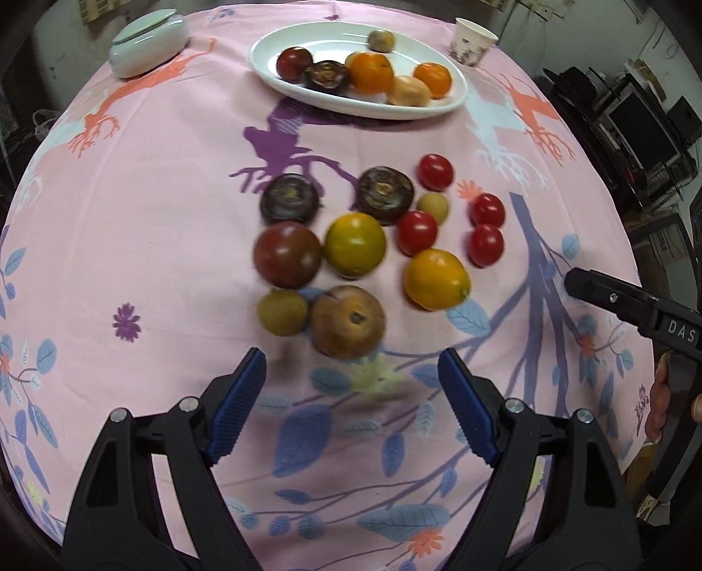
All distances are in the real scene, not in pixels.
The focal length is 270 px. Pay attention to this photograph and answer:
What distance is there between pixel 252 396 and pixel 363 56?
269 mm

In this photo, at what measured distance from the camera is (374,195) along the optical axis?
0.177 m

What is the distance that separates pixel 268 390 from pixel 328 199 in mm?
136

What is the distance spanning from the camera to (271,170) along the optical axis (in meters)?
0.191

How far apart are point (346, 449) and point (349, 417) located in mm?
21

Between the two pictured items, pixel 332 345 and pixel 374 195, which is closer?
pixel 332 345

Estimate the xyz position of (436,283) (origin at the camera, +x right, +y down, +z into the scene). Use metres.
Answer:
(0.050, 0.002, 0.151)

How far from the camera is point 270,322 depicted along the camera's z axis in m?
0.142

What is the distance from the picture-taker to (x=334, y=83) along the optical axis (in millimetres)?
184

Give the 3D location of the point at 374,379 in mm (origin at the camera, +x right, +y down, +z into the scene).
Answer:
(14, 61, 156)

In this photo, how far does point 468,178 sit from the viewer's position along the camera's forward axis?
0.739 ft

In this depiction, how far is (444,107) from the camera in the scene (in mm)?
205

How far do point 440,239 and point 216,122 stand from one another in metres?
0.227

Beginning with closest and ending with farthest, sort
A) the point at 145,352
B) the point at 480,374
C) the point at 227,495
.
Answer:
the point at 227,495
the point at 145,352
the point at 480,374

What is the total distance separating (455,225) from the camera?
20.4 centimetres

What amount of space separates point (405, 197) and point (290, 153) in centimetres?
9.9

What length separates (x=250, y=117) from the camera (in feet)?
0.673

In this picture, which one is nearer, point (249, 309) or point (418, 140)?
point (249, 309)

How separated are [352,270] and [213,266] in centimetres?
9.2

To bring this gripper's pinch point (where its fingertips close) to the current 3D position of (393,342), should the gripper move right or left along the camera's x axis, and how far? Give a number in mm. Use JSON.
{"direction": "right", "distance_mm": 27}

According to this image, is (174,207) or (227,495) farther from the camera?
(174,207)

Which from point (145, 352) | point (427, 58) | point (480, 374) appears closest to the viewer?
point (145, 352)

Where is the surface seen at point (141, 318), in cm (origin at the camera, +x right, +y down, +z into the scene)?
(-14.2, 2.6, 14.0)

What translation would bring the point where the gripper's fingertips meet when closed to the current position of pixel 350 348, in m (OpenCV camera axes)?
(0.000, 0.001, 0.007)

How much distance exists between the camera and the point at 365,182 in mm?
180

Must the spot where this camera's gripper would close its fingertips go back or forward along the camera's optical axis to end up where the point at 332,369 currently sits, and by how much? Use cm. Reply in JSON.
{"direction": "forward", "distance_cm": 2.4}

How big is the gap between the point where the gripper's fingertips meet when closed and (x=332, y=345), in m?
0.012
